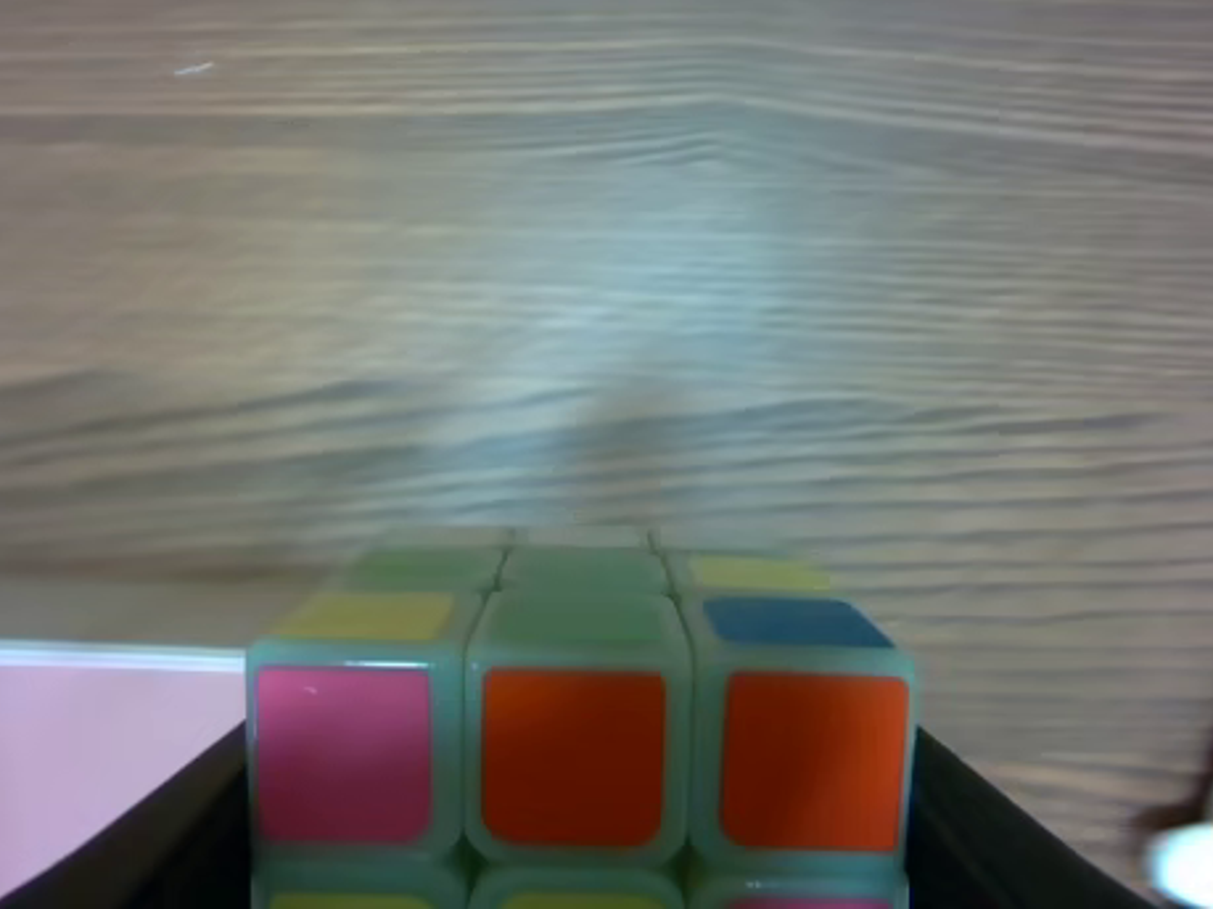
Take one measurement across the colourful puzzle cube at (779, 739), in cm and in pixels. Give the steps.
True size ~ 1.8 cm
Edges: (696, 739), (913, 739)
Apparent size = 913 - 696 = 217 px
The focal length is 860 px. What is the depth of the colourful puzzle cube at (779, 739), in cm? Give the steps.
Distance from the camera = focal length * true size / apparent size = 860 * 1.8 / 217 = 7.1 cm
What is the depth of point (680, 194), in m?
0.296
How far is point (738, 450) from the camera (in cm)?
29.7
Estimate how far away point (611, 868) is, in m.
0.070
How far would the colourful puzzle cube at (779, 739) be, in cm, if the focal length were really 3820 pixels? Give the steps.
Distance from the camera = focal length * true size / apparent size = 3820 * 1.8 / 217 = 31.7 cm
